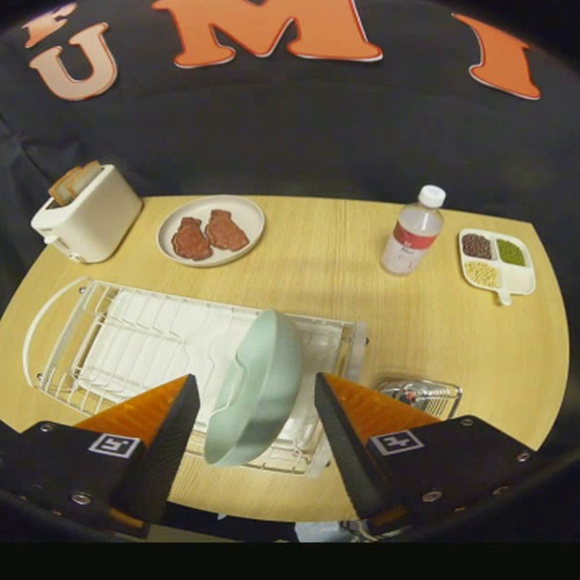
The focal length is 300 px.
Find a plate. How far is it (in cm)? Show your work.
Location: (245, 209)
Edge pixels: (159, 245), (264, 217)
Apparent size = sqrt((264 - 159)^2 + (245 - 217)^2) = 109 px
Real size ≈ 19.7 cm
Depth = focal length * real size / apparent size = 300 * 19.7 / 109 = 54.2 cm
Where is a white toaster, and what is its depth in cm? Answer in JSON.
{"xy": [83, 227], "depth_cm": 46.1}
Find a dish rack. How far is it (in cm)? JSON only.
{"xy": [144, 336], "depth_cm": 43.4}
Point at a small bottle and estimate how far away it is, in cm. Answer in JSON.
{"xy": [422, 221], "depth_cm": 30.6}
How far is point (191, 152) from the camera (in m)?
0.57
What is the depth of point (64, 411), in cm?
37.4
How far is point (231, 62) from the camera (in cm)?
37.2
